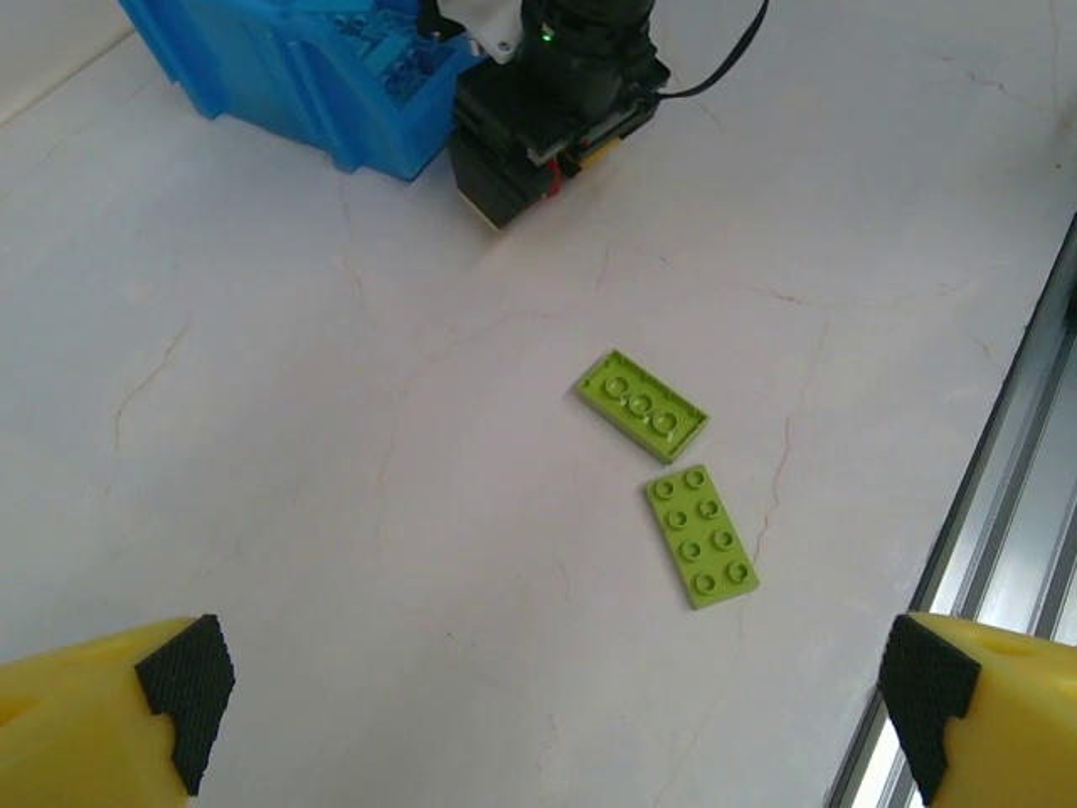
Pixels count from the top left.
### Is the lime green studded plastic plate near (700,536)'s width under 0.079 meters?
yes

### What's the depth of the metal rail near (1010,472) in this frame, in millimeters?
325 millimeters

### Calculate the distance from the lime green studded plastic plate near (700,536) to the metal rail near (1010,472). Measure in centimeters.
16.1 centimeters

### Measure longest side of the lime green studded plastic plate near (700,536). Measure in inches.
2.5 inches

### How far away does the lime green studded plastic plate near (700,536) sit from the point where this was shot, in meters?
0.311 meters

